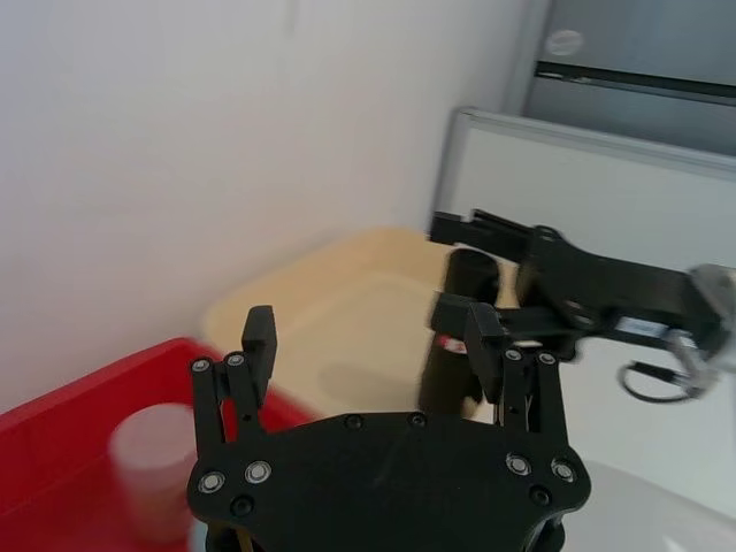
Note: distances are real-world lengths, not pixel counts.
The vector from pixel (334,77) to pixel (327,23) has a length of 6.2 centimetres.
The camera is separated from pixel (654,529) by 36.2 centimetres.
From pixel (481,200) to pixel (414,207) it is 12.6 centimetres.
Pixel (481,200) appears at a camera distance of 80.3 centimetres.
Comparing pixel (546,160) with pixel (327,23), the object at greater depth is pixel (546,160).
